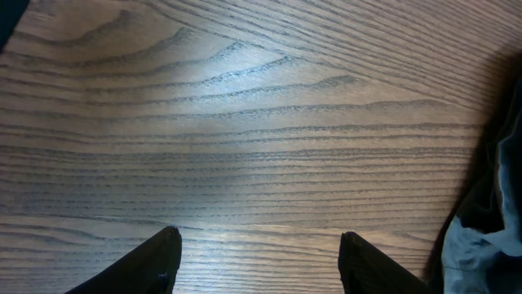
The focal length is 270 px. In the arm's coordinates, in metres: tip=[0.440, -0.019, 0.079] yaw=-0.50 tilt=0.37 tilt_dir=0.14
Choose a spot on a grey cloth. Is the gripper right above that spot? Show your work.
Grey cloth: pixel (483, 240)
Going straight down, the gripper lands at: (221, 168)
Gap right in the image: about 0.254 m
Gap up in the image: about -0.093 m
Image right, in the arm's axes = (cos(yaw), sin(yaw)) = (cos(-0.50), sin(-0.50)) = (0.878, -0.479)
Image up, in the arm's axes = (-sin(yaw), cos(yaw)) = (0.479, 0.878)
Move = gap right * image right + gap up * image up = 0.254 * (0.878, -0.479) + (-0.093) * (0.479, 0.878) = (0.178, -0.203) m
New position = tip + move = (0.440, -0.019) + (0.178, -0.203) = (0.618, -0.222) m
Distance to move = sqrt(0.178^2 + (-0.203)^2) = 0.270 m
Lined up (within 0.02 m)? 0.270 >= 0.02, so no
